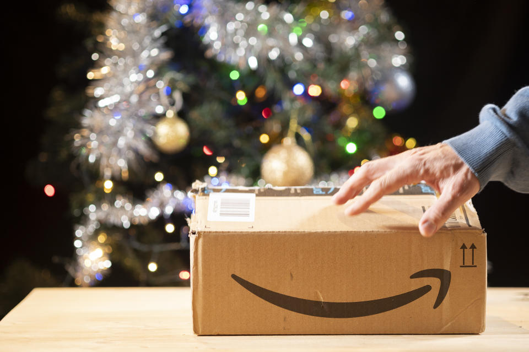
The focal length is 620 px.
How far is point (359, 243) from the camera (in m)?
0.60
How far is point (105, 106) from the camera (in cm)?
105.5
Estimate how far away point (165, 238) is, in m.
1.32
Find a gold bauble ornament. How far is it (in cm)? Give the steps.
Pixel: (287, 166)
Edge pixels: (260, 164), (313, 167)
Size in the image = sqrt((313 - 260)^2 + (167 - 164)^2) = 53 px
Real size ≈ 9.0 cm
Depth = focal length * real size / size in the image = 620 * 9.0 / 53 = 105.3 cm
